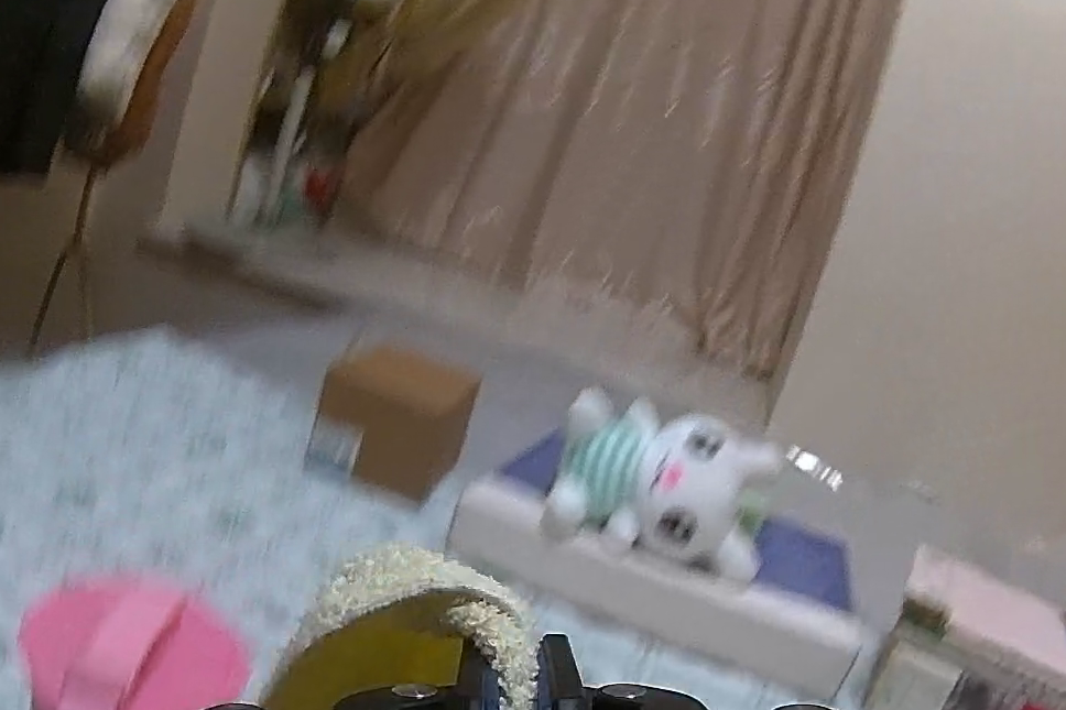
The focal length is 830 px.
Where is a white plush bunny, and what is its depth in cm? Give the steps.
Location: (671, 487)
Edge pixels: (563, 459), (743, 503)
Size in the image = √((743 − 563)² + (503 − 459)²) = 185 px
Real size ≈ 15.3 cm
Distance = focal length × real size / size in the image = 830 × 15.3 / 185 = 68.6 cm
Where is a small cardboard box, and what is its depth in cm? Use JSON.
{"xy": [395, 413], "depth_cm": 75.1}
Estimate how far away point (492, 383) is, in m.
1.211
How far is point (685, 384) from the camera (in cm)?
177.2
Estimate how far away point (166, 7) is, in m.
1.107
